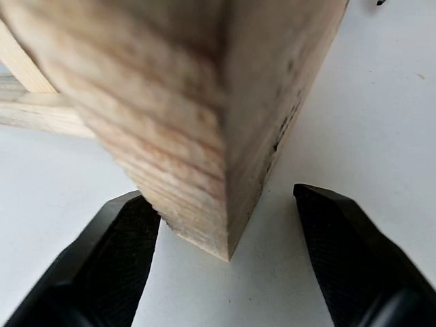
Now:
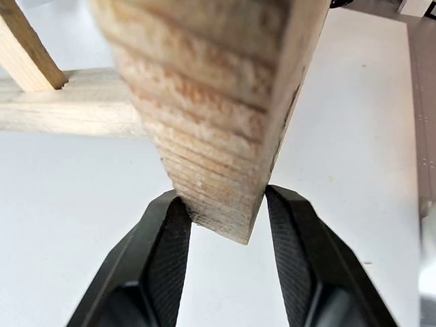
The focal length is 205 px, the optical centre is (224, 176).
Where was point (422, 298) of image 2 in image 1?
out of view
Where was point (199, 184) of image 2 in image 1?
moved
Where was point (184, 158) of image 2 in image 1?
moved
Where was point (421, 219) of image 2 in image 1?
out of view
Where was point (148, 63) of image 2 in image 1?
moved
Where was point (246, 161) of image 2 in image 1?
moved
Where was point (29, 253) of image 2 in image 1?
out of view
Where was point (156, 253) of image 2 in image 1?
on the gripper
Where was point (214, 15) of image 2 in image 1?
moved
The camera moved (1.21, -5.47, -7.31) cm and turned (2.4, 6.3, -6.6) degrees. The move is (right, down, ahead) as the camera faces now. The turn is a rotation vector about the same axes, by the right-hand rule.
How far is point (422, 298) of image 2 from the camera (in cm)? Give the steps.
Same point in image 1: out of view, so can't triangulate
Estimated depth ≈ 16.6 cm
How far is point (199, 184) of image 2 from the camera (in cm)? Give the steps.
Same point in image 1: it moved, so can't triangulate
Estimated depth ≈ 6.8 cm
